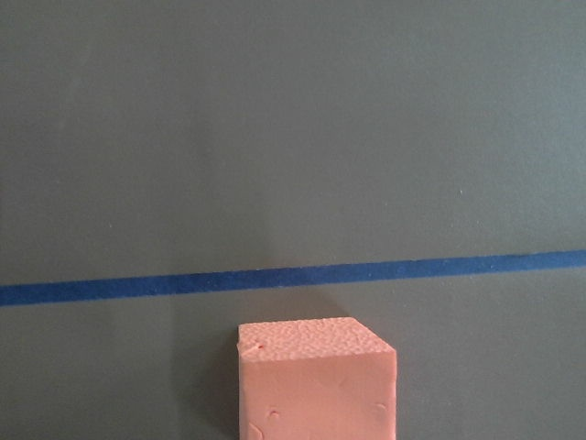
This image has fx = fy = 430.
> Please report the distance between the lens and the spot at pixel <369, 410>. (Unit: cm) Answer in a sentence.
Along the camera's viewing axis, the spot at pixel <369, 410> is 16.5 centimetres out.
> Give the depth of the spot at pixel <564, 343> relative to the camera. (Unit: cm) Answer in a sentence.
The spot at pixel <564, 343> appears at a camera distance of 24.1 centimetres.
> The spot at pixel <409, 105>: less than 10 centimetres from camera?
No
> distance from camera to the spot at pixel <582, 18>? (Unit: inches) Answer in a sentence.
The spot at pixel <582, 18> sits 9.8 inches from the camera.
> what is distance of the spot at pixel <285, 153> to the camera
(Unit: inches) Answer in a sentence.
Measured from the camera, the spot at pixel <285, 153> is 8.6 inches away.
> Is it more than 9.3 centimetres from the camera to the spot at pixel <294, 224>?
Yes
